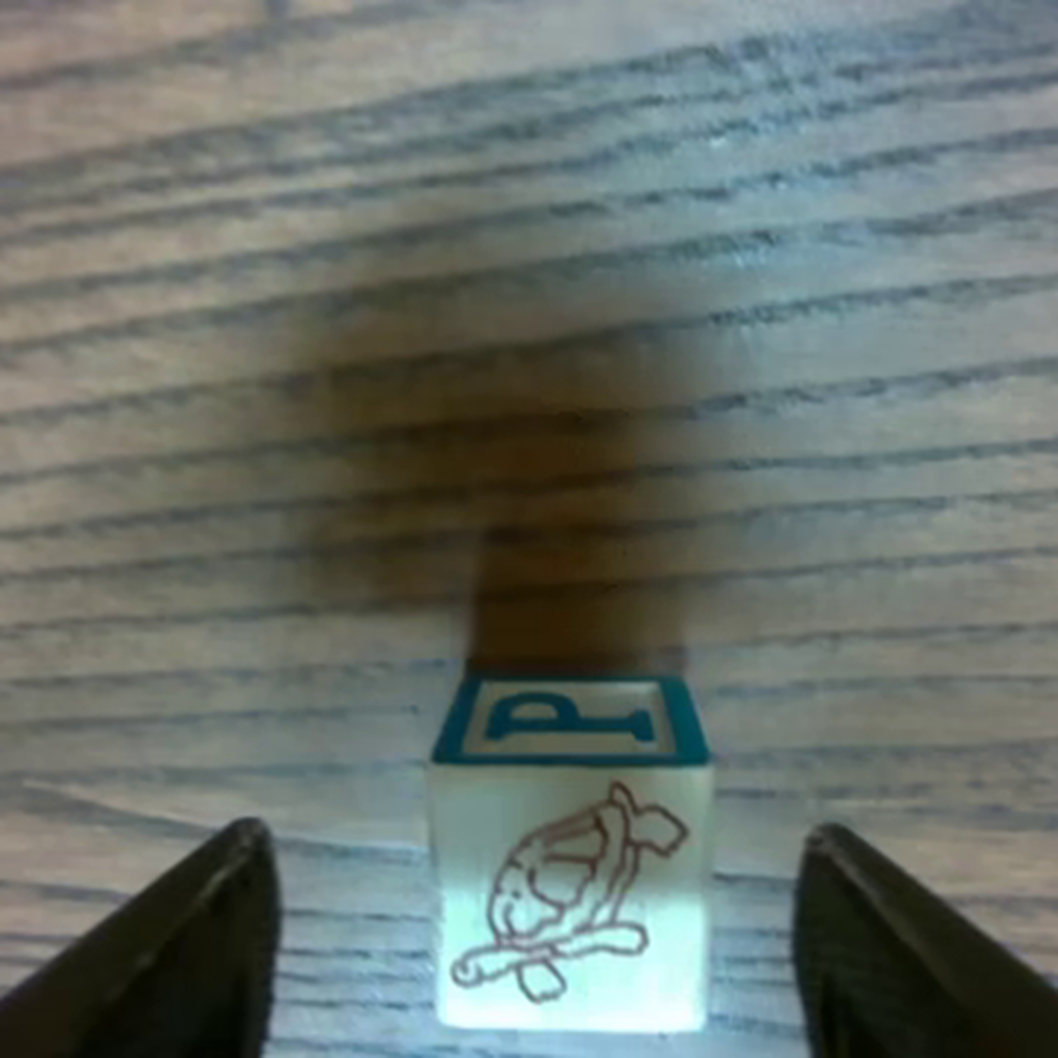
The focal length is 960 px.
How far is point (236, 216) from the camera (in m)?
0.118
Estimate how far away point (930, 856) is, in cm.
12.7
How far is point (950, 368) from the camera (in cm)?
11.7
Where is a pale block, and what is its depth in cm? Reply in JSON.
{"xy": [571, 765], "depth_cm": 9.5}
